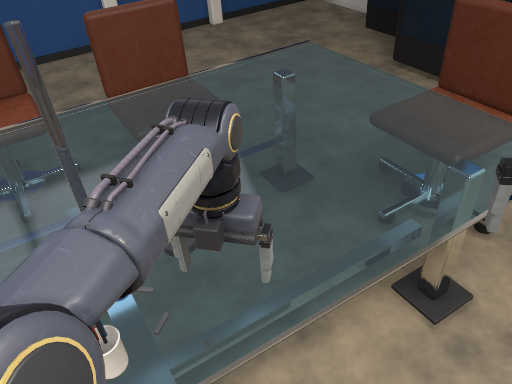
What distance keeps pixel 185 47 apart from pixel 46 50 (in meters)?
1.53

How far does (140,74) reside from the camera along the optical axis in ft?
8.73

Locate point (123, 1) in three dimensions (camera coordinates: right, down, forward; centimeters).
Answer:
(-152.4, -219.2, 493.6)

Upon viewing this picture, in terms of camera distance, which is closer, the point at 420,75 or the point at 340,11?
the point at 420,75

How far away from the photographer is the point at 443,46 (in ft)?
11.64

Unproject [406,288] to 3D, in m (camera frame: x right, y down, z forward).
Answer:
(0.699, 0.448, 1.992)

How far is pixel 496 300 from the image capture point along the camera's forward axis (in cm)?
193.9

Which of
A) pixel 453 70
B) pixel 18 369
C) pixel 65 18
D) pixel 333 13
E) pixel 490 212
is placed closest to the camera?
pixel 18 369

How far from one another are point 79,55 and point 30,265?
5288 mm

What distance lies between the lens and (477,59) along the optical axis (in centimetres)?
220.7

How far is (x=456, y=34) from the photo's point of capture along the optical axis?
2.25 m

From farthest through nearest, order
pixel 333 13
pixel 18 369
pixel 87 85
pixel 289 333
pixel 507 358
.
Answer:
pixel 333 13 > pixel 87 85 > pixel 507 358 > pixel 289 333 > pixel 18 369

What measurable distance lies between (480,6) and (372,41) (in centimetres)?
270.4

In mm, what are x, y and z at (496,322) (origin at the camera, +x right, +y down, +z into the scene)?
(1037, 563, 1850)

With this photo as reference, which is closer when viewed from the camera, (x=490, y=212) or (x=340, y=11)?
(x=490, y=212)

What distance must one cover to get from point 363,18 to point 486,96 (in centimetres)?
354.2

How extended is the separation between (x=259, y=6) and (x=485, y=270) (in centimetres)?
489.5

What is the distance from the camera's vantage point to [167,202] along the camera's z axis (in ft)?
1.13

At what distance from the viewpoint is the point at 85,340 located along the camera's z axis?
246 millimetres

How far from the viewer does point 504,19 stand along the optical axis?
6.623 feet

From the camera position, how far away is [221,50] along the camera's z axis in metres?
4.77

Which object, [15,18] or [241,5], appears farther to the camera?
[241,5]
